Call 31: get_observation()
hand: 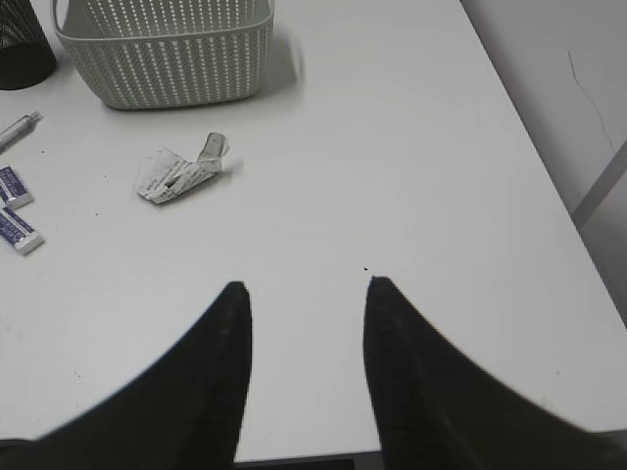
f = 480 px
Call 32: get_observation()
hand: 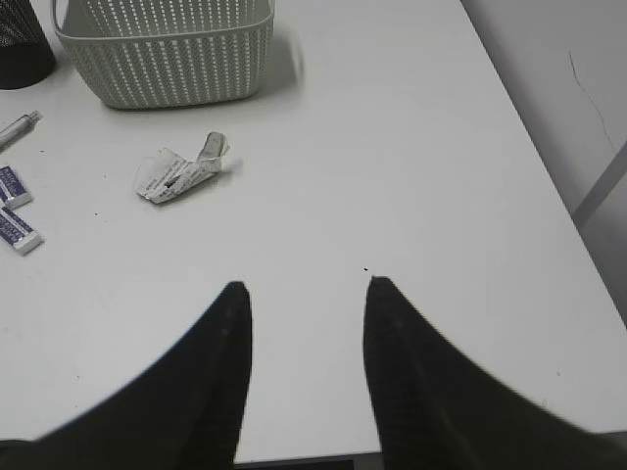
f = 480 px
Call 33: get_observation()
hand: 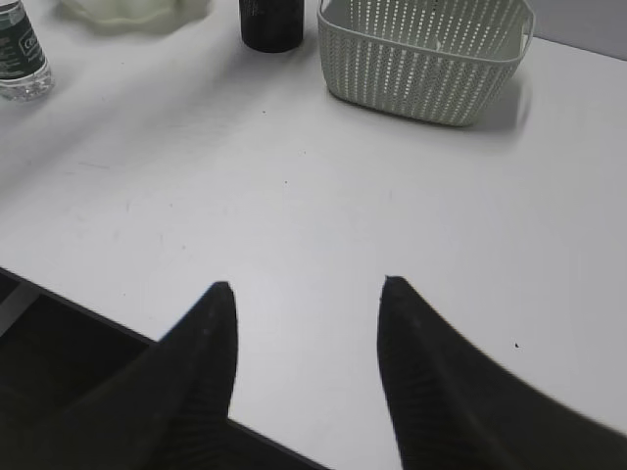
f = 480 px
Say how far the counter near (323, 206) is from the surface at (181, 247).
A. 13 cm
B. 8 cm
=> A. 13 cm
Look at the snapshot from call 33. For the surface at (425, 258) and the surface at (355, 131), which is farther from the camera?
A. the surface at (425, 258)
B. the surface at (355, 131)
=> B. the surface at (355, 131)
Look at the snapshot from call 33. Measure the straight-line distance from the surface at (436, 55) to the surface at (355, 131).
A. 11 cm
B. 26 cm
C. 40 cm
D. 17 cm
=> A. 11 cm
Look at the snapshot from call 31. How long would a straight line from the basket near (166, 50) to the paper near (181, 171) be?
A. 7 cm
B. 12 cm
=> B. 12 cm
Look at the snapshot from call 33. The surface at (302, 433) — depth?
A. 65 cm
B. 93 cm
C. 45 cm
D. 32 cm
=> D. 32 cm
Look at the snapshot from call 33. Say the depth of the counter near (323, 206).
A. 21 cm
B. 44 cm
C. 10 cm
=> B. 44 cm
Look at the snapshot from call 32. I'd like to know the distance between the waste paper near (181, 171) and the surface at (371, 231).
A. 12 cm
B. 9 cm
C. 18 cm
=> C. 18 cm
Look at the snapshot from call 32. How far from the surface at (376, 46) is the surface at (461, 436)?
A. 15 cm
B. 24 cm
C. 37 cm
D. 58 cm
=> D. 58 cm
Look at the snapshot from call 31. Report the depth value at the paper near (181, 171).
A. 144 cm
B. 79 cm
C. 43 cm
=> C. 43 cm
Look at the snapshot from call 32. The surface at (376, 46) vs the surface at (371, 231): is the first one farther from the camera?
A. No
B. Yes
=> B. Yes
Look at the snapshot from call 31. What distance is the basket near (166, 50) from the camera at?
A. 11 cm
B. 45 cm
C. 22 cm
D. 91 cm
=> B. 45 cm
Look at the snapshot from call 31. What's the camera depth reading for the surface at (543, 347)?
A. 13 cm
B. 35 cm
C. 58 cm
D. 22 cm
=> B. 35 cm
